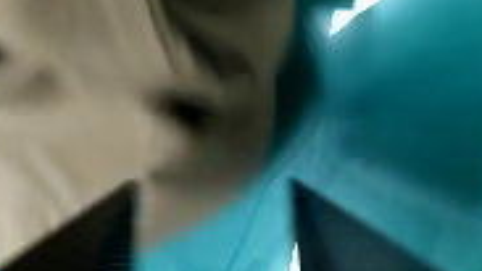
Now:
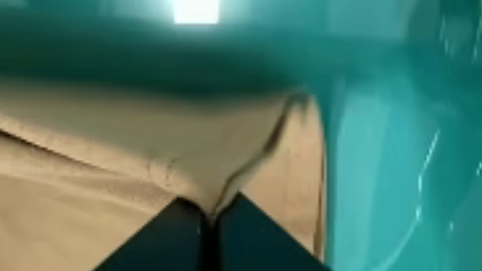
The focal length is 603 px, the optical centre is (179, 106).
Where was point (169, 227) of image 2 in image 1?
on the gripper
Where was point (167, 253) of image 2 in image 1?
on the gripper
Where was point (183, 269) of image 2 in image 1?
on the gripper
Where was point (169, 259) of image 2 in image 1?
on the gripper
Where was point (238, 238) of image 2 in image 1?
on the gripper
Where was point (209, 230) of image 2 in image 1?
on the gripper
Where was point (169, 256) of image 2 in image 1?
on the gripper
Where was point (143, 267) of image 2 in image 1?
on the gripper
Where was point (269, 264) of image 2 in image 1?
on the gripper
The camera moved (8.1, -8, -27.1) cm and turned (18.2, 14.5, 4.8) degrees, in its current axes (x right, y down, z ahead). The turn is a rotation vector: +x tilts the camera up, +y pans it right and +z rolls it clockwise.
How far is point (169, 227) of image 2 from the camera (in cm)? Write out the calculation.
In image 1: it moves with the camera, so can't triangulate
Estimated depth ≈ 13.3 cm
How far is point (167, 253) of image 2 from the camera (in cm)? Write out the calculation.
In image 1: it moves with the camera, so can't triangulate
Estimated depth ≈ 11.8 cm
